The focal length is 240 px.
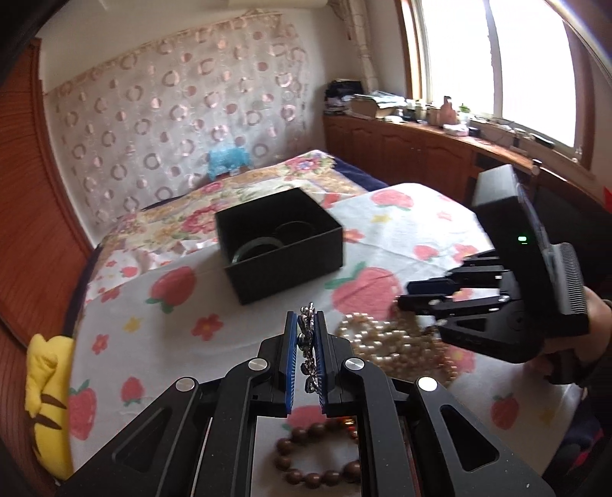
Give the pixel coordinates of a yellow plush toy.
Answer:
[48,401]

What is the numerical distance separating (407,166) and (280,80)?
1316mm

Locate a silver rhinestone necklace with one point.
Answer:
(307, 344)

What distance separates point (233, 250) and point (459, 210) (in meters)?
0.38

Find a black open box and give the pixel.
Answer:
(283, 237)

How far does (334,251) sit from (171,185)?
2.00 meters

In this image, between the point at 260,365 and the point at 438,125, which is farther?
the point at 438,125

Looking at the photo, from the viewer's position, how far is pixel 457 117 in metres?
1.11

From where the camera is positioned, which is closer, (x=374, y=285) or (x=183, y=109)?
(x=374, y=285)

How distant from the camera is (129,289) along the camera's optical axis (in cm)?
28.5

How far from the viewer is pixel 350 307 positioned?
0.23m

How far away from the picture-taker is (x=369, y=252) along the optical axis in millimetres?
291

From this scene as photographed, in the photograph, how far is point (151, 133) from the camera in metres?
1.40

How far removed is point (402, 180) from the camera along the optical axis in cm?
151.1

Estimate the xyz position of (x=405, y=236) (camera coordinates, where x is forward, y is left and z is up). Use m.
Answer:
(0.308, -0.139, 0.032)

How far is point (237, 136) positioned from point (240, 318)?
2.01m

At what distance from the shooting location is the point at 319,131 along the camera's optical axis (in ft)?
6.77

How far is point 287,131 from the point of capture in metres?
1.92

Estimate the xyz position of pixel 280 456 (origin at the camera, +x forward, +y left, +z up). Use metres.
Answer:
(0.121, 0.018, -0.138)

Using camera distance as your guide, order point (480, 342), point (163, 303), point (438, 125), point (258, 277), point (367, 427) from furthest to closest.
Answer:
point (438, 125), point (163, 303), point (258, 277), point (480, 342), point (367, 427)
